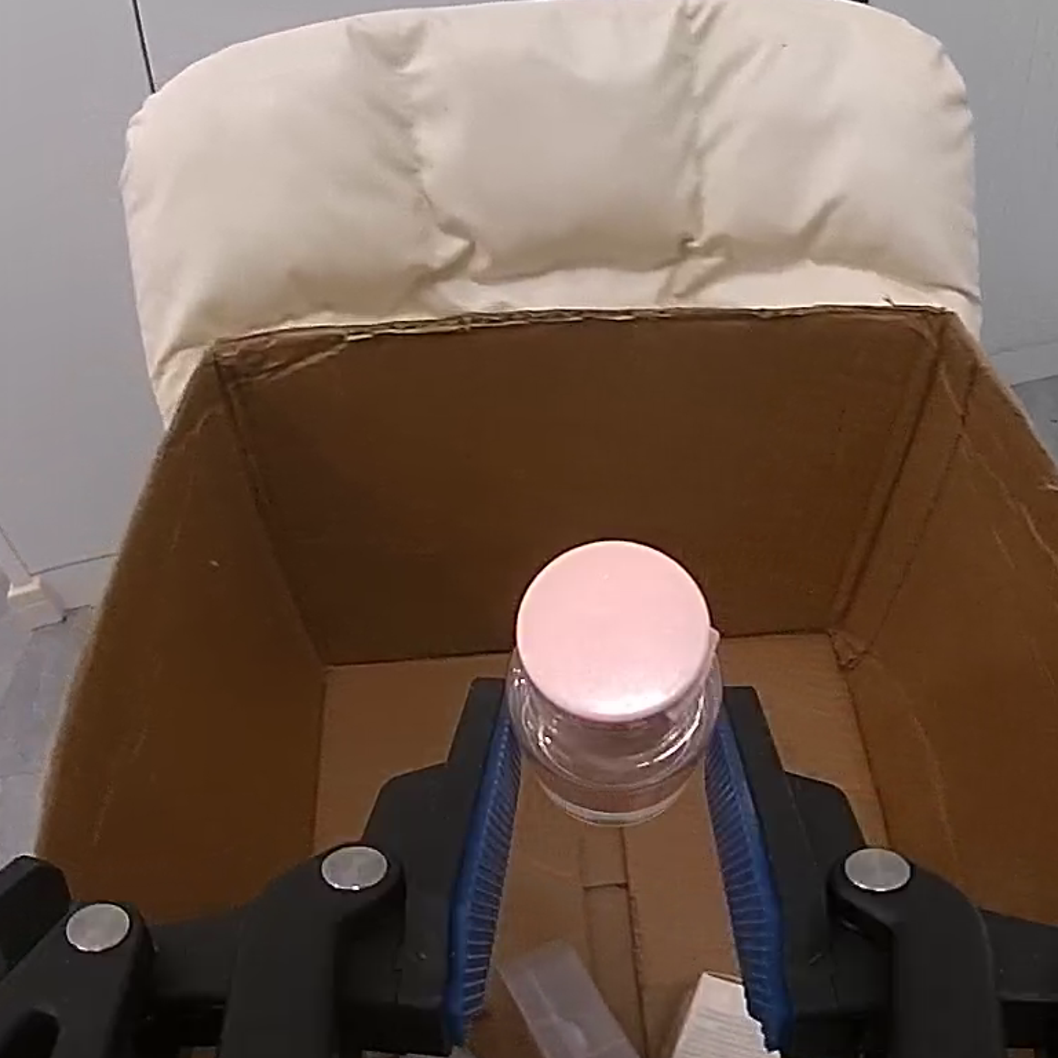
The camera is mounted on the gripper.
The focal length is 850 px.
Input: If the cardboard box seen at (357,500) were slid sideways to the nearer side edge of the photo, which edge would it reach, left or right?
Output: left
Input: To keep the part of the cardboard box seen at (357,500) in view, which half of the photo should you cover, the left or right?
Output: right
